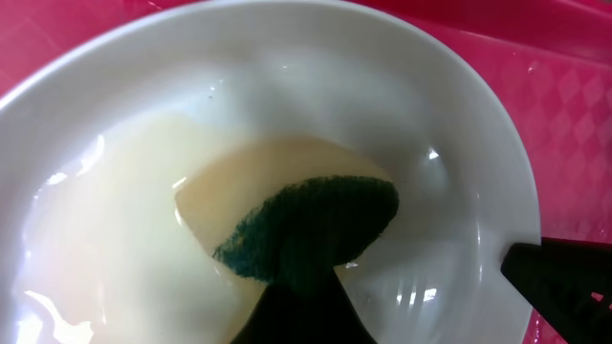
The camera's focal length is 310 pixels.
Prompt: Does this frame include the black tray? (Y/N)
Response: N

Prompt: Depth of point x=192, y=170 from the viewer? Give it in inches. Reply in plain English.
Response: About 3.6 inches from the camera.

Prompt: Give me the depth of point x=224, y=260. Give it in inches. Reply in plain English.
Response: Roughly 3.8 inches.

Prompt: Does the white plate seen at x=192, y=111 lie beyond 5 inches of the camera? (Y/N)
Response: N

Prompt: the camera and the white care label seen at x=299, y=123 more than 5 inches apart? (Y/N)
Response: There isn't a white care label in this view.

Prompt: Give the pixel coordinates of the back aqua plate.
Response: I can't spot any back aqua plate.

